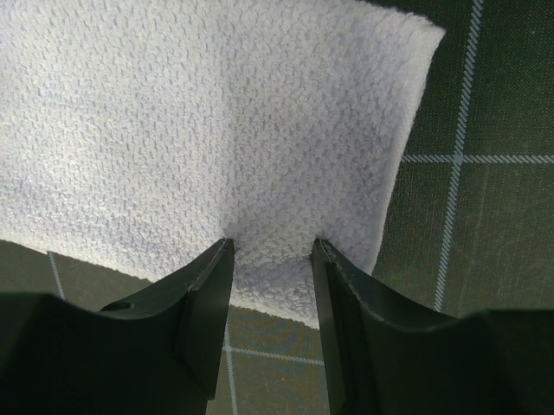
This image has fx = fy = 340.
Operator: What distance separates the spot at pixel (82,124) from the camera (meters)?
Robot: ~0.150m
Operator: The spot at pixel (528,392) — depth (meters)?
Robot: ~0.029m
Operator: What is the distance between the camera and the spot at pixel (353,74) (meters)?
Robot: ~0.124m
Operator: Measure the straight-line distance from the spot at pixel (82,124) to the spot at pixel (353,74). Use meters.
Robot: ~0.119m
